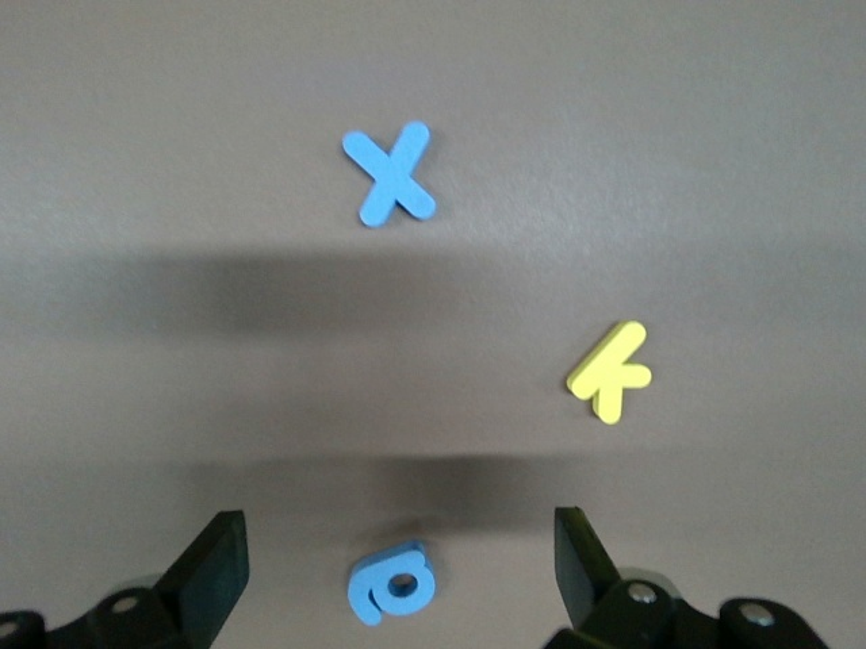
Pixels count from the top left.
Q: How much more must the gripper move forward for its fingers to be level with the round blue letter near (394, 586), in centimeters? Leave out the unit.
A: 2.8
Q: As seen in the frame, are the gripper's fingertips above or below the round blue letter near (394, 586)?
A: Above.
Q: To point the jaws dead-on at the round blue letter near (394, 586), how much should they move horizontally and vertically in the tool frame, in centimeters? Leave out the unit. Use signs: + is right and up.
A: [-0.5, -4.2]
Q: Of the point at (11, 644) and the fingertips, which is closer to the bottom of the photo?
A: The point at (11, 644).
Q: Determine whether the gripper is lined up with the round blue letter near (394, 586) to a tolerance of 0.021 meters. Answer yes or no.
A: No.
